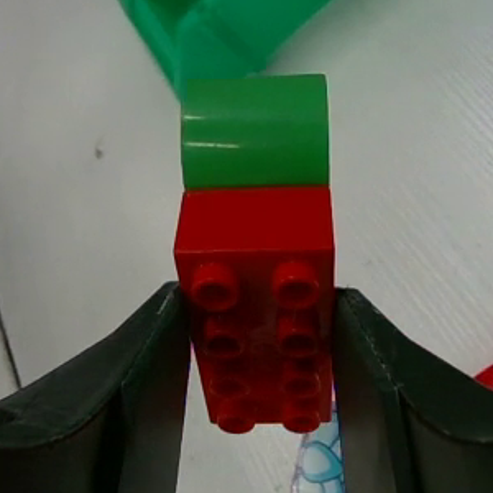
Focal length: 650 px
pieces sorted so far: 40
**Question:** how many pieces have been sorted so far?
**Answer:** 40 pieces

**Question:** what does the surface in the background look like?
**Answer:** it's a plain, pale whitish-grey surface.

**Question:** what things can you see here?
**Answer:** a red toy brick, a green rounded piece, a blurry green object, black gripper fingers

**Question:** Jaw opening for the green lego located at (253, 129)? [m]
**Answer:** ~0.03 m

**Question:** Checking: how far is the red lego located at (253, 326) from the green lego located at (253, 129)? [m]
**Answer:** ~0.04 m

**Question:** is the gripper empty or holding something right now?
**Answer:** it's holding something between its two fingers.

